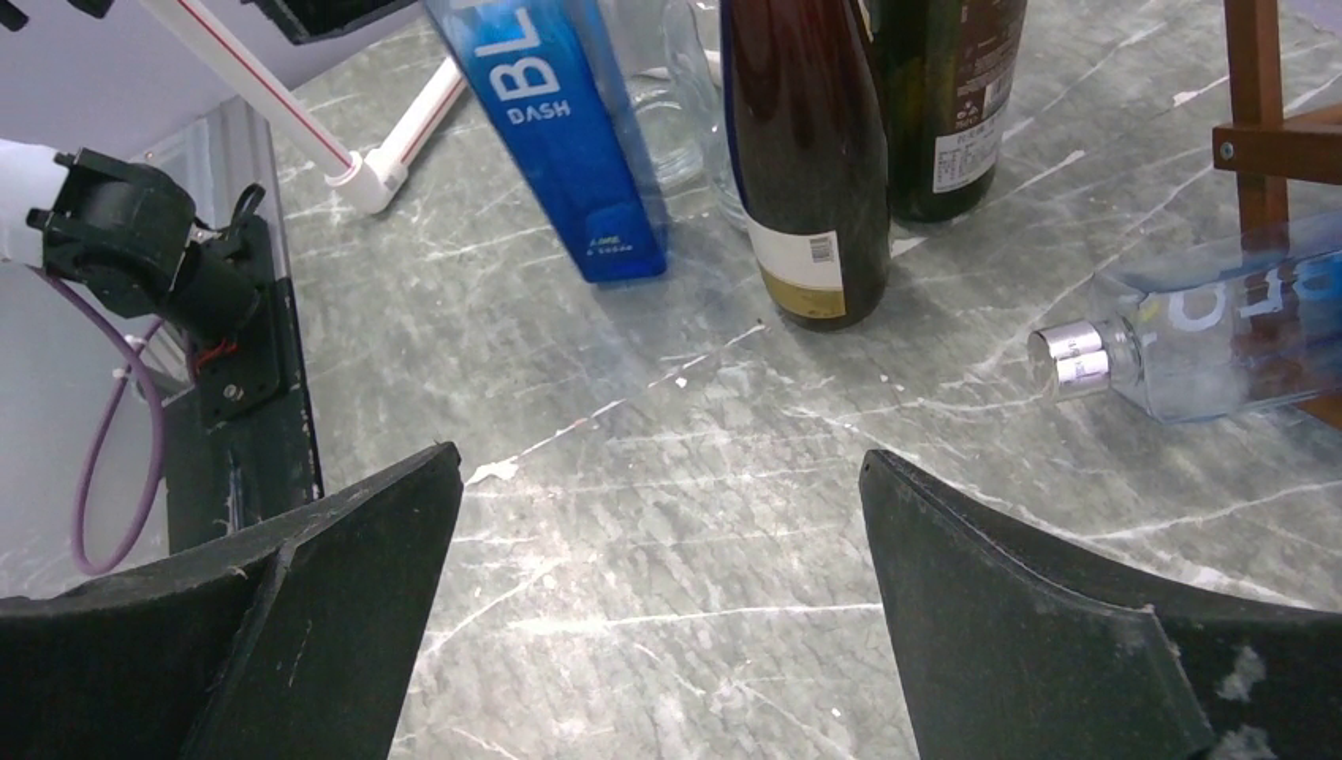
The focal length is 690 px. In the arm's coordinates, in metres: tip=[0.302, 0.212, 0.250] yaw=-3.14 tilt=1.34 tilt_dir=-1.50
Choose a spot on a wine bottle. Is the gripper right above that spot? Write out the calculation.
Wine bottle: at (948, 40)
Where the gripper would land: (795, 613)
Offset right in the picture: about 0.102 m
Offset up in the picture: about 0.224 m
Picture right, in the arm's axes = (cos(yaw), sin(yaw)) = (cos(-3.14), sin(-3.14)) = (-1.000, -0.002)
Picture up, in the arm's axes = (-sin(yaw), cos(yaw)) = (0.002, -1.000)
Move = offset right * picture right + offset up * picture up = 0.102 * (-1.000, -0.002) + 0.224 * (0.002, -1.000) = (-0.102, -0.224) m
Target = tip + move = (0.302, 0.212) + (-0.102, -0.224) = (0.200, -0.012) m
Distance to move = sqrt((-0.102)^2 + (-0.224)^2) = 0.246 m
Lined up (within 0.02 m)? 0.246 >= 0.02, so no
